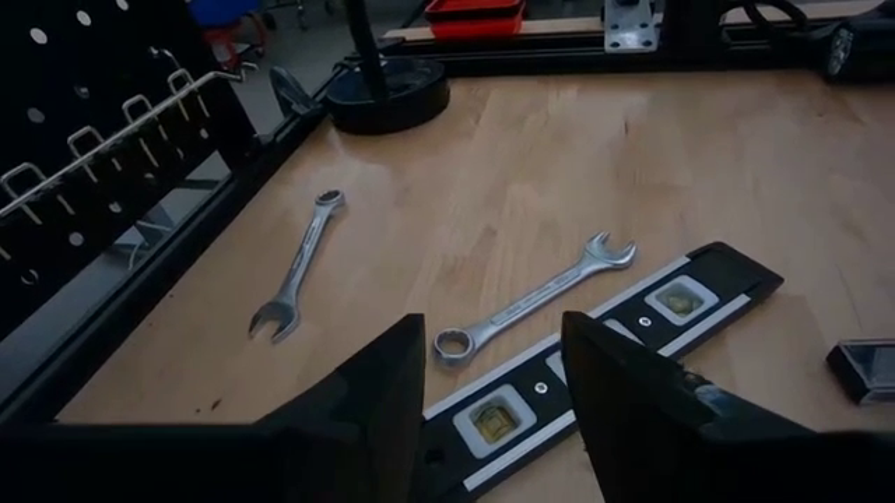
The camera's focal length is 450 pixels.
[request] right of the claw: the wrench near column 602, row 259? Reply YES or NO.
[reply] YES
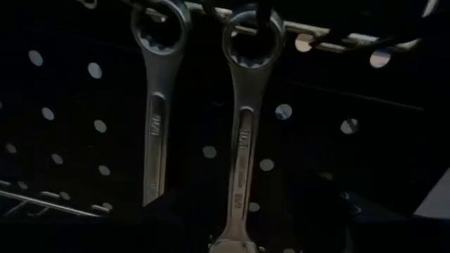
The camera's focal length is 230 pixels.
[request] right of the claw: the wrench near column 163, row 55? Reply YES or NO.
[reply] NO
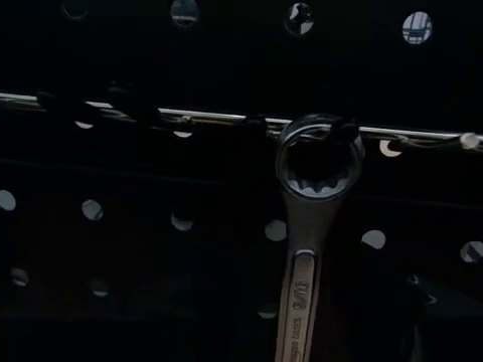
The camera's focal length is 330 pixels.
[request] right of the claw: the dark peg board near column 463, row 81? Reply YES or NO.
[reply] YES
